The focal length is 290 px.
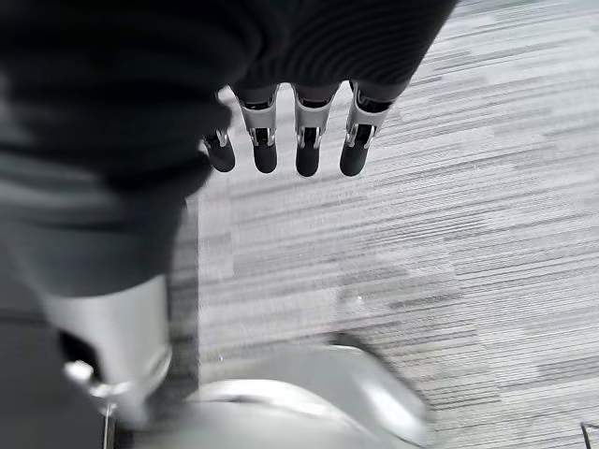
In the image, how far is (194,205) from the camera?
0.741 meters

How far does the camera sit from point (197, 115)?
0.061 meters

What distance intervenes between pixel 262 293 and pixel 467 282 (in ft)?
1.317

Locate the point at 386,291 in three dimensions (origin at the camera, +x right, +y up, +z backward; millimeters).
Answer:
(201, -102, -584)

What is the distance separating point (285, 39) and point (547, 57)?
998 mm

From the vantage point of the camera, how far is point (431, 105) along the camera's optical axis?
2.354 feet

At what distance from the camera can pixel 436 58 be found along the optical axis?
0.766m

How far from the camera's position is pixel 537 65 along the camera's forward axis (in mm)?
709

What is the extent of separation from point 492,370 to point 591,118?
60.4 centimetres

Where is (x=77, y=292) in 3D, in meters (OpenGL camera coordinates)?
(-0.045, -0.011, -0.065)

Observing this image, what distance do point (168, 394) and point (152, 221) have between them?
2.105ft

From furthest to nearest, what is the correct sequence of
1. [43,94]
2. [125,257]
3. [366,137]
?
1. [366,137]
2. [125,257]
3. [43,94]

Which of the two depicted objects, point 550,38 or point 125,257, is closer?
point 125,257

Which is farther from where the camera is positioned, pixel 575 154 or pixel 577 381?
pixel 575 154

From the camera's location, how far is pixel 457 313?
21.55 inches

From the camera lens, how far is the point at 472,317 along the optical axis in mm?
541

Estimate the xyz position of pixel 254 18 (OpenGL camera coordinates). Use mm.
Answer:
(-6, 45, -60)

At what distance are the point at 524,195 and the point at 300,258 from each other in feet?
1.556

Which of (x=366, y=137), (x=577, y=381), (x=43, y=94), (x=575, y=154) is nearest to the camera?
(x=43, y=94)

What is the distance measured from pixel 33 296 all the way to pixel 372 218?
573 millimetres

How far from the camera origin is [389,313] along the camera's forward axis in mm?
568

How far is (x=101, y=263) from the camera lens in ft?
0.207
